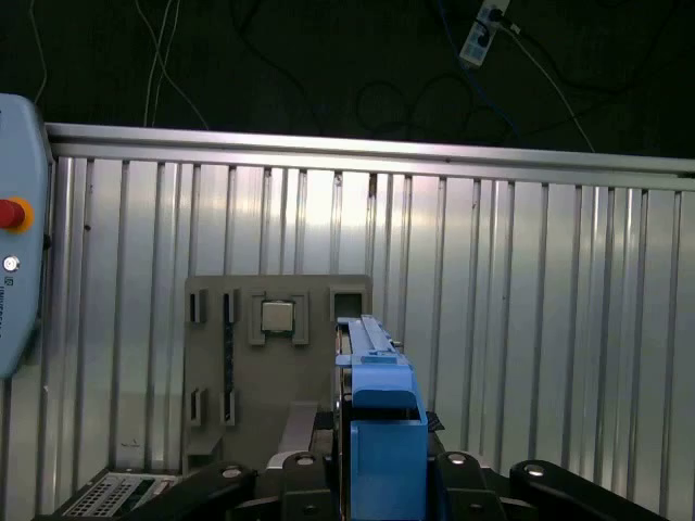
est. distance the disk at (375,434) to the spot at pixel (446,416) (cm) = 41.2
distance camera to the spot at pixel (127,348) (cm) = 48.3
farther one between the spot at pixel (529,480) and the spot at pixel (446,416) = spot at pixel (446,416)
direct distance the spot at pixel (127,348)–the spot at pixel (529,480) (cm) = 47.7
the disk at (375,434) z-depth (cm) = 11.7
farther target (the spot at pixel (103,167), the spot at pixel (128,21)) = spot at pixel (128,21)
